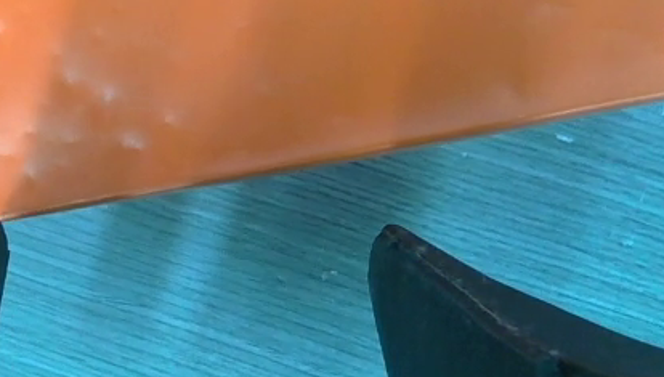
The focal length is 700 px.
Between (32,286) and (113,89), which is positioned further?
(32,286)

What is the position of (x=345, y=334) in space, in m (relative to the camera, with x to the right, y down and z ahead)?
(0.003, 0.044, 0.215)

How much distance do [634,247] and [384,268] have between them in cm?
10.0

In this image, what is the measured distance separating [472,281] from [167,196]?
0.394 feet

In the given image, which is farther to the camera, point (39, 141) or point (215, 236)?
point (215, 236)

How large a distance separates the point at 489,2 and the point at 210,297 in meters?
0.123

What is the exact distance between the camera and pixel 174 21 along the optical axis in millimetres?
138

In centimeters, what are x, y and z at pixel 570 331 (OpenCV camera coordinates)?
(3.0, 1.8, 9.7)

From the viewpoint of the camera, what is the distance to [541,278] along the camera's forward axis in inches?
8.41

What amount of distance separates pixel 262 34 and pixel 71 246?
0.113 metres

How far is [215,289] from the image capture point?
0.214 meters

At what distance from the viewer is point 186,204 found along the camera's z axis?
0.693 ft

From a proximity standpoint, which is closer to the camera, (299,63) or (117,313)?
(299,63)

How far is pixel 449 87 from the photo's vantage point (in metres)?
0.140

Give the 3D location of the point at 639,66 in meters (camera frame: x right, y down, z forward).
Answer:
(0.055, -0.023, 0.140)

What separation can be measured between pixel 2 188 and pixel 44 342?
9.2 centimetres

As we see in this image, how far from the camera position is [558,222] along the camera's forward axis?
0.212m

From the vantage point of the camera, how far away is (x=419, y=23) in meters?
0.139

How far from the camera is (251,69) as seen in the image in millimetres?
140

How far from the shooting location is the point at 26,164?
14.2 cm

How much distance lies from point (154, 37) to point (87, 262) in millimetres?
102
